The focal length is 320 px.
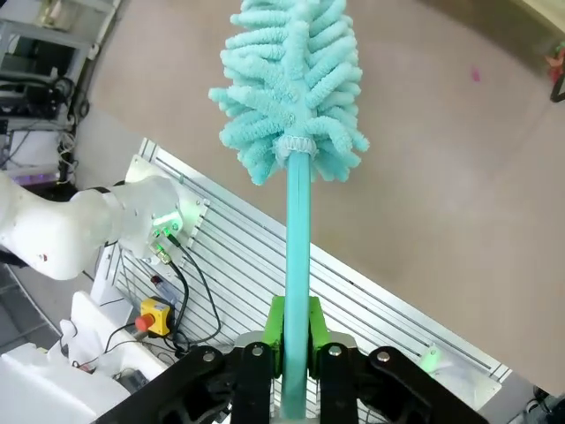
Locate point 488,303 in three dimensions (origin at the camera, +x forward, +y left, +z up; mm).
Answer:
(422, -338, -129)

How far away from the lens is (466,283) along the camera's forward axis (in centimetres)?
43.3

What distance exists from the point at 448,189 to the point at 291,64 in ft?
1.25

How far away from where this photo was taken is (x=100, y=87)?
2.197ft

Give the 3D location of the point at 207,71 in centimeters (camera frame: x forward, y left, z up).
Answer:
(52.4, 12.3, 27.0)

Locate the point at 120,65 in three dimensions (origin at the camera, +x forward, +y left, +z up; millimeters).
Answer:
(622, 358, 360)

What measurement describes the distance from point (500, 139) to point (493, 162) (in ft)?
0.12

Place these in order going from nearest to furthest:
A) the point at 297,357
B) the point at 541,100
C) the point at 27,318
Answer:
1. the point at 297,357
2. the point at 541,100
3. the point at 27,318

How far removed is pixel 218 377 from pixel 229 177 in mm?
471

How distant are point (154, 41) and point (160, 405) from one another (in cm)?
68.5

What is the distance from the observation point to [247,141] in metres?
0.14

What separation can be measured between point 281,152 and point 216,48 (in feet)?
1.58

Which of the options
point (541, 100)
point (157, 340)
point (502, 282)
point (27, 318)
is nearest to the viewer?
point (541, 100)

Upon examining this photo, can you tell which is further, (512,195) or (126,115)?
(126,115)

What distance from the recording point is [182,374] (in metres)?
0.09

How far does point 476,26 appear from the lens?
1.110 feet

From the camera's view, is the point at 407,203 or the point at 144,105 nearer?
the point at 407,203

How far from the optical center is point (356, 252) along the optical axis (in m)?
0.50

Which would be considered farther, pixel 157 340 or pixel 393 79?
pixel 157 340

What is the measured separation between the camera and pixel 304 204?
124mm

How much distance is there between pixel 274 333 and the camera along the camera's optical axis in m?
0.11

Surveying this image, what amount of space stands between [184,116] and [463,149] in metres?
0.48

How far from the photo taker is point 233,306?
759 mm
